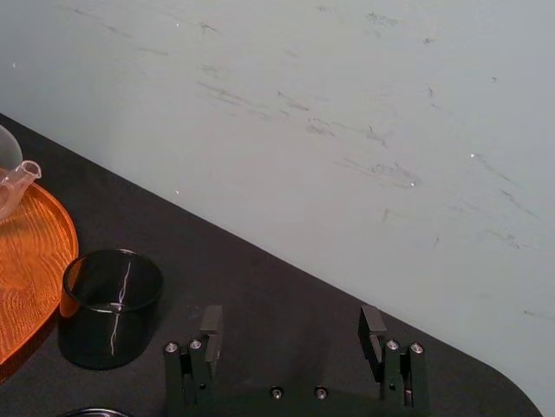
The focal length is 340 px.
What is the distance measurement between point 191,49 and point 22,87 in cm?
28.7

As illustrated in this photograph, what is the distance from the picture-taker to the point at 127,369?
0.244 m

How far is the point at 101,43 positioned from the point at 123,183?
0.176m

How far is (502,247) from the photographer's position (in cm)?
35.7

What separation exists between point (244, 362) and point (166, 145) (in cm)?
28.9

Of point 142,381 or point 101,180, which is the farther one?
point 101,180

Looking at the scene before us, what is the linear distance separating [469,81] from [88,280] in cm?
37.3

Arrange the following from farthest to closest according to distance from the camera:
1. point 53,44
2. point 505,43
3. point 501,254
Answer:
point 53,44
point 501,254
point 505,43

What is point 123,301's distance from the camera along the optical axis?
28.4 cm

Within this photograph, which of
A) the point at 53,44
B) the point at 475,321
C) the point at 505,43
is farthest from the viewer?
the point at 53,44

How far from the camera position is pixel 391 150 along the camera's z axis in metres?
0.360

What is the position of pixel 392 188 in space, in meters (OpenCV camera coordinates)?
(0.123, -0.028, 0.372)

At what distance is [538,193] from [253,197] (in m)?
0.302

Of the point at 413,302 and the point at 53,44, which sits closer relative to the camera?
the point at 413,302

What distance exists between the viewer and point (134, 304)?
28.2 cm

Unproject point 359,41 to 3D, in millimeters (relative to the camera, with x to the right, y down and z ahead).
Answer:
(79, -171, 336)

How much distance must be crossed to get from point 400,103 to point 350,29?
88 mm

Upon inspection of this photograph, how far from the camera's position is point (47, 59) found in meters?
0.457

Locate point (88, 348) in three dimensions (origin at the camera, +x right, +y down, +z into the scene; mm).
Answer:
(-128, 90, 227)

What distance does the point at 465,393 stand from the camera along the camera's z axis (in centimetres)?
34.5

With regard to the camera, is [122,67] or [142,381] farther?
[122,67]

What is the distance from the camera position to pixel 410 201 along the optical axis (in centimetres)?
37.1

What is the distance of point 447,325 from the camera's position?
0.405m
